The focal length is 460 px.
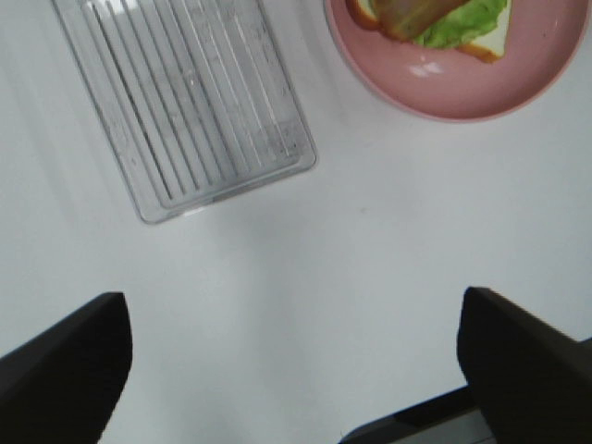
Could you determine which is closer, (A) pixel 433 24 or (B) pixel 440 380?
(A) pixel 433 24

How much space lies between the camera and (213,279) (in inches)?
14.50

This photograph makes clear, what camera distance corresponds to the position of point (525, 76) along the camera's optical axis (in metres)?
0.371

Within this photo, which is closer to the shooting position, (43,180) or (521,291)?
(43,180)

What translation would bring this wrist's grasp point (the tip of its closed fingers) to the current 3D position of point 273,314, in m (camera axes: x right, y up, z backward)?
(-0.017, -0.060, -0.253)

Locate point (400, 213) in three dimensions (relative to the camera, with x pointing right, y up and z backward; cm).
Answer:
(8.8, -1.0, -38.0)

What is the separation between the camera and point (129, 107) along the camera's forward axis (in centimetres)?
35.6

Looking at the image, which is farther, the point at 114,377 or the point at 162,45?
the point at 162,45

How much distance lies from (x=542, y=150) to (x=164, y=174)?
315mm

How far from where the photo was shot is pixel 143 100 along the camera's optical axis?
35.7 centimetres

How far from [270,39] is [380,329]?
25.4cm

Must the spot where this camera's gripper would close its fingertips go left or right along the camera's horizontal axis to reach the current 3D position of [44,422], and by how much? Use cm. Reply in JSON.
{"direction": "left", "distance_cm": 4.4}

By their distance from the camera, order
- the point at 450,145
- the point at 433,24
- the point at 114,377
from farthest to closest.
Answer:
the point at 450,145
the point at 433,24
the point at 114,377

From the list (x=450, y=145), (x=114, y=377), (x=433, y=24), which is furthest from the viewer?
(x=450, y=145)

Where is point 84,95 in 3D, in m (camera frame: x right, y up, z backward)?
(-0.161, 0.081, -0.353)

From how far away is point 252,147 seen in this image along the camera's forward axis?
36.6 centimetres

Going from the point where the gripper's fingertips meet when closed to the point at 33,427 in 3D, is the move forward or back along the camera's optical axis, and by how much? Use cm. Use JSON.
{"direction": "back", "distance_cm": 4.3}

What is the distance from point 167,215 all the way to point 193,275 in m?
0.052

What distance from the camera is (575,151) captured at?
15.44 inches

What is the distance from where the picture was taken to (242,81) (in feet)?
1.191

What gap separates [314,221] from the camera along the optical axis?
37.4 centimetres

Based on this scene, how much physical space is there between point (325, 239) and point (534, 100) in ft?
0.632

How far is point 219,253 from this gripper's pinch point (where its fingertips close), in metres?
0.255

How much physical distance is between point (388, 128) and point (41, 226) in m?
0.284

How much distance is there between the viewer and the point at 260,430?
377 mm

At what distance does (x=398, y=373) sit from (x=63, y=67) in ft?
1.188

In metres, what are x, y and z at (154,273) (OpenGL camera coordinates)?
(-0.111, -0.057, -0.364)
